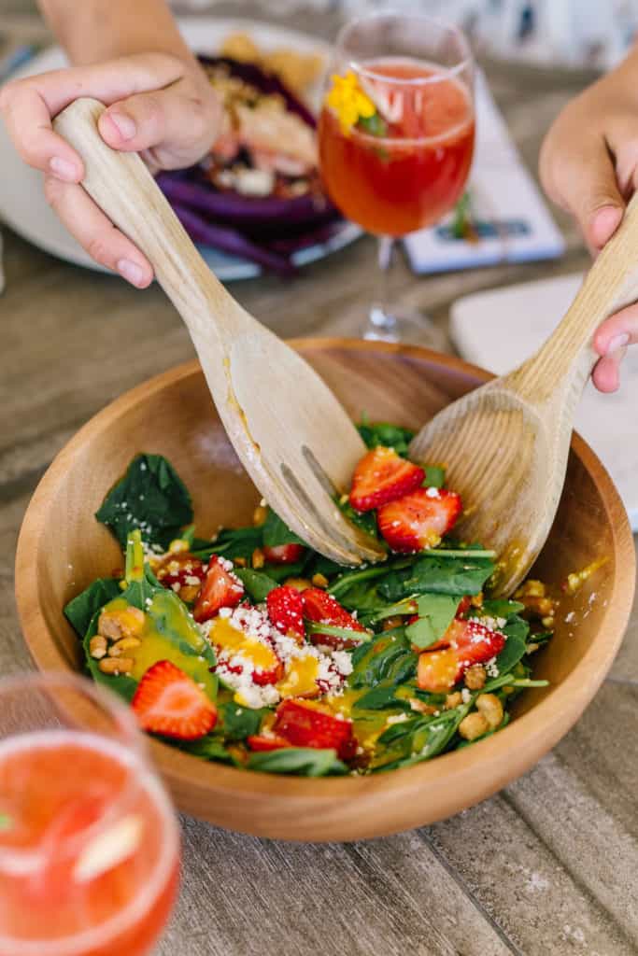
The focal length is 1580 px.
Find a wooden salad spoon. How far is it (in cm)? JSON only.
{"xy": [237, 358], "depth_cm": 68.8}
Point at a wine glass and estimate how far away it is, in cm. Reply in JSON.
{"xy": [396, 138], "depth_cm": 79.6}
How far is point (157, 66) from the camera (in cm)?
75.4
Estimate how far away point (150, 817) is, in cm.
48.7
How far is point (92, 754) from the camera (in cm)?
50.1
